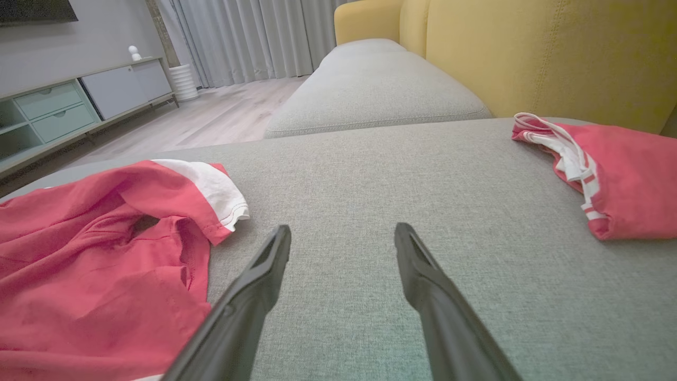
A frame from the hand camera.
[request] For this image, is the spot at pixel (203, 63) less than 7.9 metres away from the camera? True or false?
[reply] true
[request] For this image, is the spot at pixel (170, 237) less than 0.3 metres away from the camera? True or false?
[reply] true
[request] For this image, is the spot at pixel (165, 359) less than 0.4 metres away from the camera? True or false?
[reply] true
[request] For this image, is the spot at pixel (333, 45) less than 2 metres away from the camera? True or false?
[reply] false
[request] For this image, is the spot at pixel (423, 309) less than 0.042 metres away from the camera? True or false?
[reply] false
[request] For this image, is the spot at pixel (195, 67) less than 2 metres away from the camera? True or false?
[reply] false
